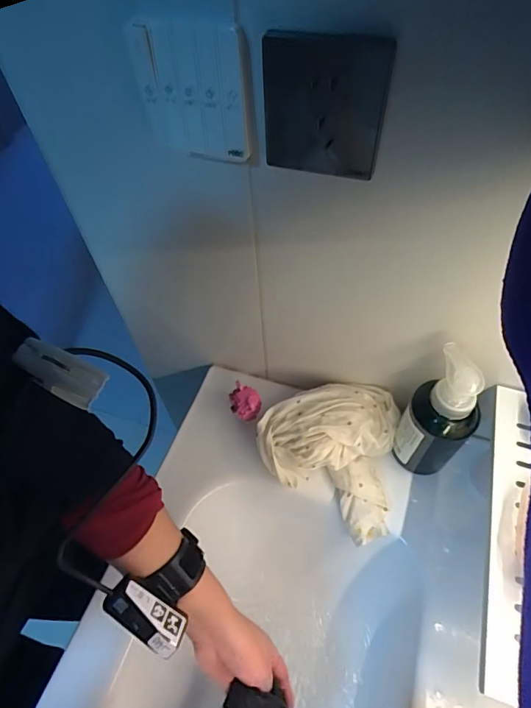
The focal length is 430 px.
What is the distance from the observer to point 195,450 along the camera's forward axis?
58.9 centimetres

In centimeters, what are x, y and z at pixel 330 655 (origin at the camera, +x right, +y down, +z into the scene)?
(8.2, 37.8, 54.0)

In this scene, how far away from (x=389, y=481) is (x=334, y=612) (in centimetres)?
18.3

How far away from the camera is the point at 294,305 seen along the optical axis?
1.650 feet

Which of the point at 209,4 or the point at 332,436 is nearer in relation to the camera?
the point at 209,4

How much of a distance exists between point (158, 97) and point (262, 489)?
0.437 m

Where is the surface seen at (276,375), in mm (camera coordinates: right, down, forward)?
(16, 31, 615)

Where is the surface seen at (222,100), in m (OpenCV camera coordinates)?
(-0.031, -0.184, 0.312)

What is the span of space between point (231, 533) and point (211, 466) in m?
0.092

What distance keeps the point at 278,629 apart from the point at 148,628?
26.3cm

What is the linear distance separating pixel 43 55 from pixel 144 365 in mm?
421

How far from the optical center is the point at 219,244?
456 mm

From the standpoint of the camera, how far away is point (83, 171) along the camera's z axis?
0.432 meters

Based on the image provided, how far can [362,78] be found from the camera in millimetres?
336

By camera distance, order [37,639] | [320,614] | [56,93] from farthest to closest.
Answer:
1. [37,639]
2. [320,614]
3. [56,93]

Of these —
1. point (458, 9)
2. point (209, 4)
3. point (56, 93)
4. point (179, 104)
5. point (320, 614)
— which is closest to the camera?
point (458, 9)

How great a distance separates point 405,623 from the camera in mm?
522

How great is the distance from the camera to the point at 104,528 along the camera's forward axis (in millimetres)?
376

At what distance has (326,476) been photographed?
1.769 ft

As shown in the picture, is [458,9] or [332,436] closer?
[458,9]

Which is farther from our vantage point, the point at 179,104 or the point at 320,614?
the point at 320,614

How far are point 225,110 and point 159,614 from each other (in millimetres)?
409

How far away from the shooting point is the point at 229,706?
0.444 metres
